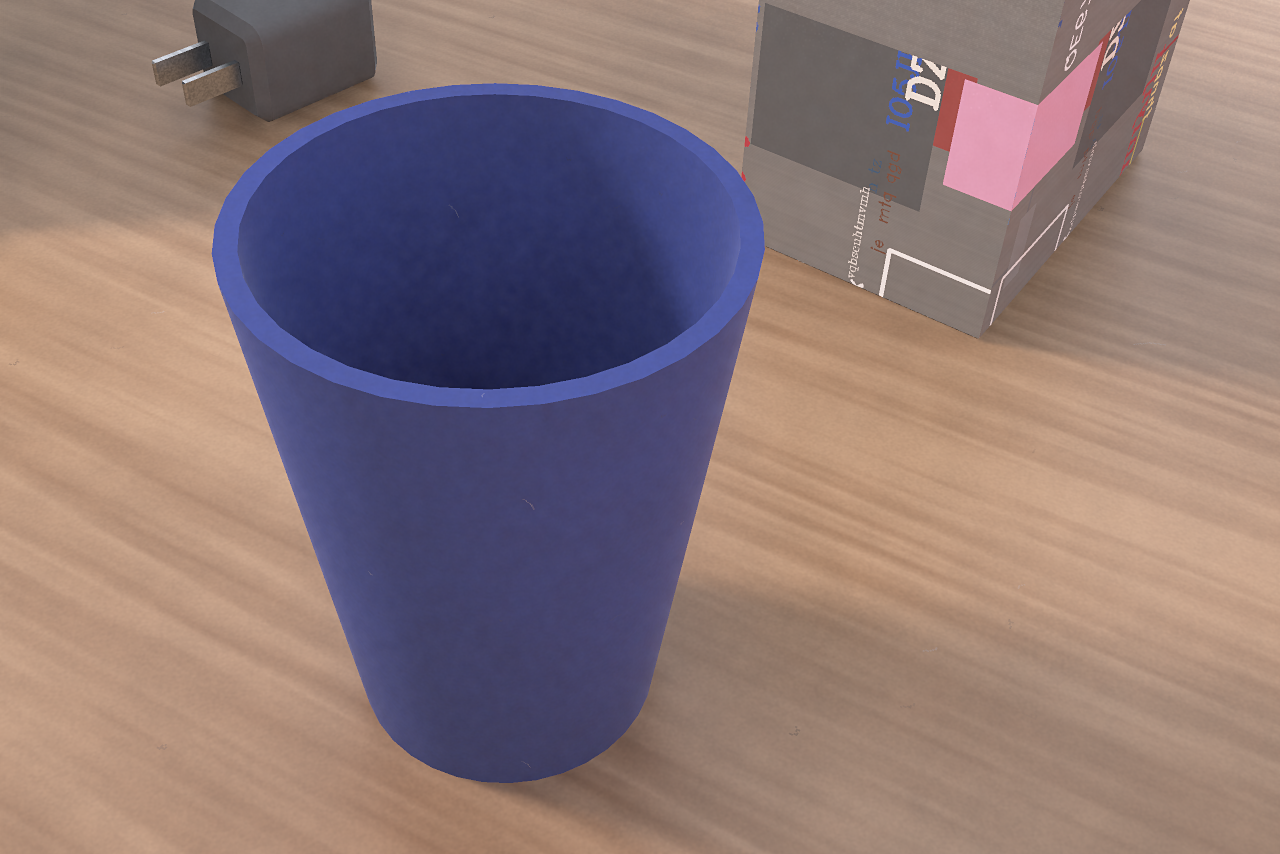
**Question:** So how far away from us is the cup @ (x=504, y=496) in this picture in inches? Round it.
**Answer:** 7 inches

**Question:** Along the optical axis, what's the offset from pixel (x=369, y=244) to the charger @ (x=273, y=53) in inches? Round it.
**Answer:** 5 inches

**Question:** Where along the depth axis is pixel (x=815, y=816), counting from the camera in inches? Round it.
**Answer:** 9 inches

**Question:** For this image, determine the depth of pixel (x=653, y=693). Report lengths in inches. Round it.
**Answer:** 9 inches

